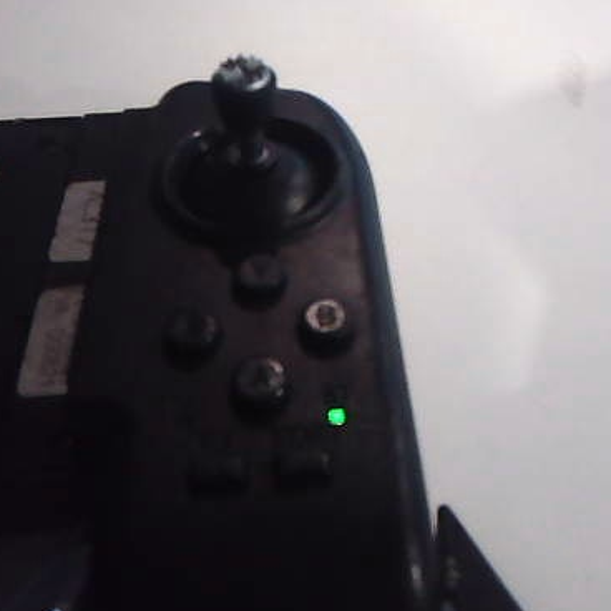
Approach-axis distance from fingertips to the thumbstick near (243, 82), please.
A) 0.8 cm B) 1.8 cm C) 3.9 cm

C)

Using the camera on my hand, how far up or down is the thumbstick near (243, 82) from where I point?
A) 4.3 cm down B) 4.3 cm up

B)

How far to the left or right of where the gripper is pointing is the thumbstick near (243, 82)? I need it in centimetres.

0.6 cm to the left

